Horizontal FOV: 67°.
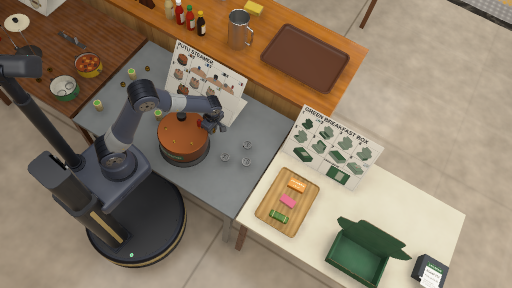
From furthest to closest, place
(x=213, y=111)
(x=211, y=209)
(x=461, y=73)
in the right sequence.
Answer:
(x=461, y=73) > (x=211, y=209) > (x=213, y=111)

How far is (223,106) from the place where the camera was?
6.568ft

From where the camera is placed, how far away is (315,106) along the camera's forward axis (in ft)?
6.632

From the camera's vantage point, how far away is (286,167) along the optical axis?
1.946m

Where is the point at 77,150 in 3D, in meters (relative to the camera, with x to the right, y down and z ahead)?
(-1.258, 0.046, 2.710)

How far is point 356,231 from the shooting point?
5.617 feet

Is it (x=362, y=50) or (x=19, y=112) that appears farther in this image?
(x=19, y=112)

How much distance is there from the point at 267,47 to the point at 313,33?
0.311 meters

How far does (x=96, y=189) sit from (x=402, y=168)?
2.180m

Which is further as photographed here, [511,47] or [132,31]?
[511,47]

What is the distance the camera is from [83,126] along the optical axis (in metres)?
1.970

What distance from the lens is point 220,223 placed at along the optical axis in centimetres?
258.9

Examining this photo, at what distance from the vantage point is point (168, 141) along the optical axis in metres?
1.817

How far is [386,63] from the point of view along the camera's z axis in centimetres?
333.6

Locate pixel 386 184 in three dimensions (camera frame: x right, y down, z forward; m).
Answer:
(0.671, 0.208, 1.978)

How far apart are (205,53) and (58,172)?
1.050m

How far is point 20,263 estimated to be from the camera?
7.738ft

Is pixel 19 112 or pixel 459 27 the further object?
pixel 459 27

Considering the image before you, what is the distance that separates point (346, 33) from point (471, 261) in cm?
207.7

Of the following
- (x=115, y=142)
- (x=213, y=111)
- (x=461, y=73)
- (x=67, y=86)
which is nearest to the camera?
(x=115, y=142)

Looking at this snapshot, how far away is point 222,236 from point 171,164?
0.726m

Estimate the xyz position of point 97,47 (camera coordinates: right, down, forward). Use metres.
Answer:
(-0.892, -0.543, 2.164)

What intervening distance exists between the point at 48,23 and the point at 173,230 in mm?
1394
